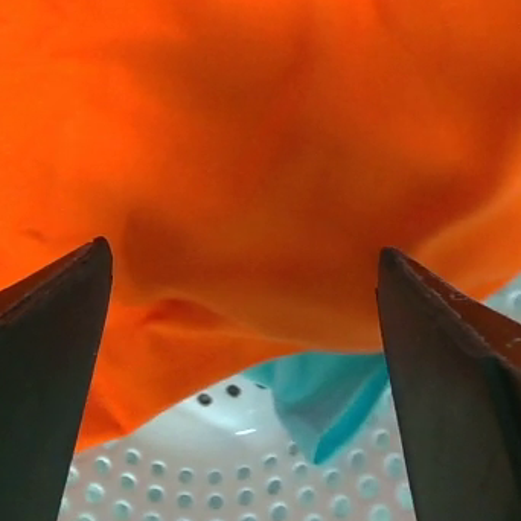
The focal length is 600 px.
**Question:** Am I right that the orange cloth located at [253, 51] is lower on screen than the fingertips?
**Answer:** nope

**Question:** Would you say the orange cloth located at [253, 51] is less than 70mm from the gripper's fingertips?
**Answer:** yep

